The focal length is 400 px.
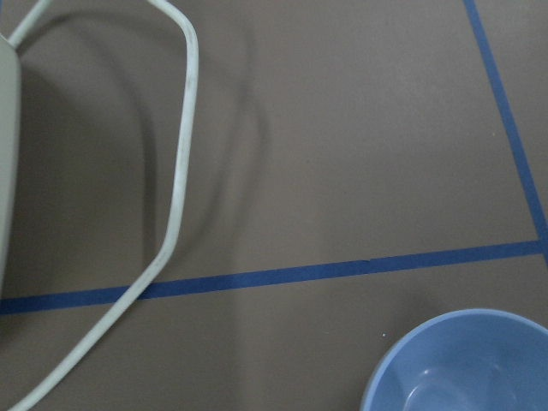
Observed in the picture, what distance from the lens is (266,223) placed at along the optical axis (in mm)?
259

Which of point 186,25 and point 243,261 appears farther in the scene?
point 186,25

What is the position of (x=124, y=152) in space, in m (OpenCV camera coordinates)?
(-0.101, -0.037, 0.269)

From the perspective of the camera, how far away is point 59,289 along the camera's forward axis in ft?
0.796

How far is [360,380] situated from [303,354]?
0.037 m

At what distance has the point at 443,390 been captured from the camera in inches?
9.38

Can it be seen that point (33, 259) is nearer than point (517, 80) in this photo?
Yes

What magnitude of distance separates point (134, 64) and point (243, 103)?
0.278ft

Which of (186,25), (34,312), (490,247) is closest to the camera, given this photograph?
(34,312)

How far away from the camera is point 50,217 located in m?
0.256

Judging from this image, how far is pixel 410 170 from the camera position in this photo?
0.273 m

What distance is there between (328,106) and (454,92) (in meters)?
0.095

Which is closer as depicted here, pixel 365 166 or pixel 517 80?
pixel 365 166

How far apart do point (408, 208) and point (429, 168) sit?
34 mm

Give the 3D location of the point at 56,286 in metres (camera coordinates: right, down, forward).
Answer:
(-0.133, 0.049, 0.243)

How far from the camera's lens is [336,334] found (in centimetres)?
24.2

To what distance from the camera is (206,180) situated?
0.265 meters

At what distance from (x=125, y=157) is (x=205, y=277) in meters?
0.099

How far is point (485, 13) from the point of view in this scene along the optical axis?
0.315 metres

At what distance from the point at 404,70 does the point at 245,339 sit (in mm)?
221

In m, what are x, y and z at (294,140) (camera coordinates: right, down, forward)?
(0.014, -0.046, 0.274)

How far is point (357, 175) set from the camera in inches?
10.61

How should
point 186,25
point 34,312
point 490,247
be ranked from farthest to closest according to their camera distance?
point 186,25
point 490,247
point 34,312
